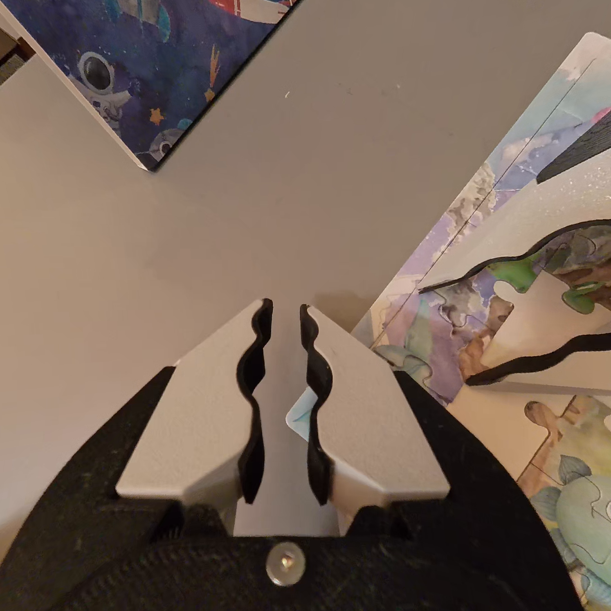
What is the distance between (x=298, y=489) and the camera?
158 mm

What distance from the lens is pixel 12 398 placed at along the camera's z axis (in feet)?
0.576

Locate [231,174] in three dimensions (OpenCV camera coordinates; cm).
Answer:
(-4.7, -8.0, 21.3)

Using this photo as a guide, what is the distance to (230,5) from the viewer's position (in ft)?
0.696

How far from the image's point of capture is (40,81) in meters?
0.240

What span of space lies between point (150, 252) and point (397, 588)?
20.2 cm

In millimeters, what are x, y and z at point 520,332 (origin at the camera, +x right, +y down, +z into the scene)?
(113, 16, 178)

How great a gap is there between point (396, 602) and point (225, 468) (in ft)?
0.123

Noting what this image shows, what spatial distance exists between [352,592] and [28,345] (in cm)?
22.1

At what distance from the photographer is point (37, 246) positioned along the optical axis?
20.3 centimetres

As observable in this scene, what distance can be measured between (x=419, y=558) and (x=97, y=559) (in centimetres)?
5.1

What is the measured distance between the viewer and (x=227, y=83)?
0.764 feet

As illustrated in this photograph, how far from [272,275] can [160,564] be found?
0.518ft

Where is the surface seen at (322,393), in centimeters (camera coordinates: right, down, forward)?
(0.5, 2.8, 10.2)

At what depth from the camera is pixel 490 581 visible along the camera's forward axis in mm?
46

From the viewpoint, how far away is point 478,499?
6.1cm

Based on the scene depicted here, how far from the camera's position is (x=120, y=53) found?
0.582 feet

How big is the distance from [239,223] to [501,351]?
16.3 centimetres
